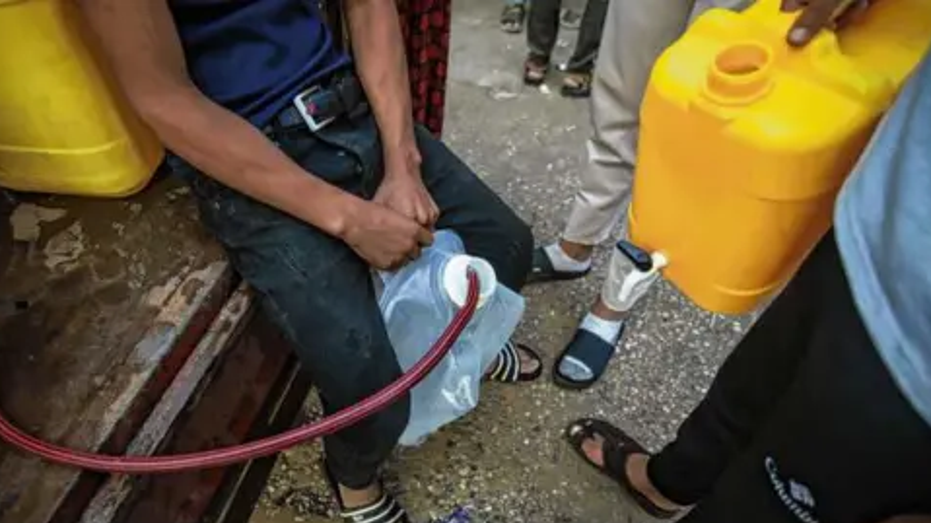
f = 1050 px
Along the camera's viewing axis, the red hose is 1.48 m out.
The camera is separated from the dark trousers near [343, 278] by 1.73 m.
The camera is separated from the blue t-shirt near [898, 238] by 1.27 m.
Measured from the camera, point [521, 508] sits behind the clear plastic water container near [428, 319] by 0.32 m.
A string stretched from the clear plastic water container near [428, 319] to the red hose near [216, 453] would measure 0.52 m.
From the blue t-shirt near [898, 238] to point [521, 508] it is 1.08 m.
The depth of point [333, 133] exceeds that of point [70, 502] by 0.30 m.
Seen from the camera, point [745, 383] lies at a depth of 1.64 m.
